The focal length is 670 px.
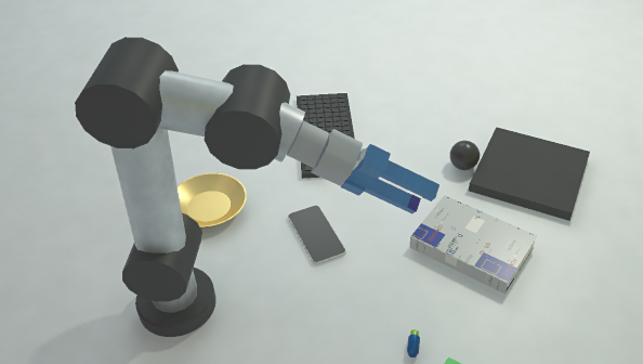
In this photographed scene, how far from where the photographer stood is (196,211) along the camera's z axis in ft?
4.62

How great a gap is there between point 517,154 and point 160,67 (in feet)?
2.89

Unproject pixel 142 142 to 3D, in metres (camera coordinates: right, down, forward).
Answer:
(-0.238, -0.053, 0.898)

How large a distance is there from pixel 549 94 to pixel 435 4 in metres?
0.54

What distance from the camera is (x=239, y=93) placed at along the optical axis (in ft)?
3.01

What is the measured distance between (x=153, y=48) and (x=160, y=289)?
1.350 feet

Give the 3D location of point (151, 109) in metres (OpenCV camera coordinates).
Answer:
(-0.217, -0.092, 0.859)

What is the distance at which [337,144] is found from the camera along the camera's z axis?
950 millimetres

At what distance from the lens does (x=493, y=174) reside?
1.44m

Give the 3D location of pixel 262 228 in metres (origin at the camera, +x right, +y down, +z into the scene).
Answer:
(-0.120, 0.094, 1.374)

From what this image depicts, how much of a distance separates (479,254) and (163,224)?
58.9 centimetres

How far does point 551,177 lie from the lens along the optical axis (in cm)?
142.4

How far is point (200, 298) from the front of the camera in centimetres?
120.4

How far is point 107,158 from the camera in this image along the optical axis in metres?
1.55

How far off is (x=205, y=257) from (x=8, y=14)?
1.23m

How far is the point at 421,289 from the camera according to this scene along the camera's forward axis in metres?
1.24

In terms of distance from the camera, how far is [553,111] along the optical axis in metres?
1.64
